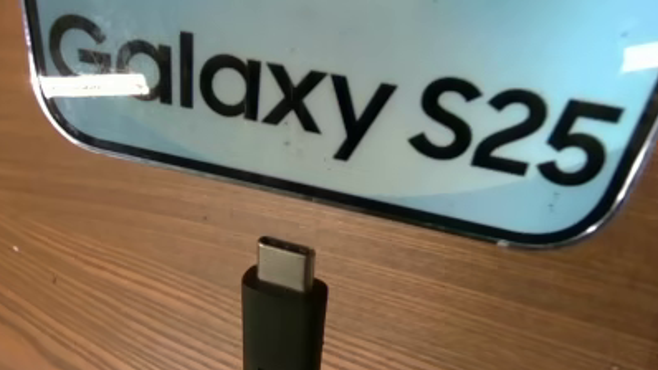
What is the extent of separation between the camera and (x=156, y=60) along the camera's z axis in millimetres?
61

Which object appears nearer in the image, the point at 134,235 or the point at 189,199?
the point at 189,199

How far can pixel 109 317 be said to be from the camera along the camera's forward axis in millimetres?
423

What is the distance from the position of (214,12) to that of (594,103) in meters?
0.039

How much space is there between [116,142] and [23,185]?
1.620 ft

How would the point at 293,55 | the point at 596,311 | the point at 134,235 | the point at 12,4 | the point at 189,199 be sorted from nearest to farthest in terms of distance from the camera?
the point at 293,55 → the point at 596,311 → the point at 189,199 → the point at 134,235 → the point at 12,4

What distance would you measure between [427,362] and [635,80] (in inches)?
10.73

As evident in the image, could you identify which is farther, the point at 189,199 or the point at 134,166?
the point at 134,166

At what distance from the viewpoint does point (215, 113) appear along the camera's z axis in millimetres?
62

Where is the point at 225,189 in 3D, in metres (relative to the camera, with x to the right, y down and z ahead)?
(-0.073, 0.003, 0.372)

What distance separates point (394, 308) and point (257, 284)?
241mm

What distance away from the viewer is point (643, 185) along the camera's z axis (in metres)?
0.260

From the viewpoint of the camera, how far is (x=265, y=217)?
0.356 meters

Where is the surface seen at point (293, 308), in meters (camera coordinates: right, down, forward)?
(-0.005, 0.019, 0.080)

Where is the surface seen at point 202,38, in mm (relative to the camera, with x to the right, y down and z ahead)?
(-14, -16, 59)

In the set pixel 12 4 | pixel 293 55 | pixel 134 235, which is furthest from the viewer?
pixel 12 4

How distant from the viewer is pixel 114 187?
425mm

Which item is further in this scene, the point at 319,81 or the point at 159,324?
the point at 159,324

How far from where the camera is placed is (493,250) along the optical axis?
0.944ft

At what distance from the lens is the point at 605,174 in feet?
0.182

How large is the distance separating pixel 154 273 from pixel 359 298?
0.172 metres

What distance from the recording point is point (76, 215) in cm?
44.6

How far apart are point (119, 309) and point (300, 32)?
415 mm
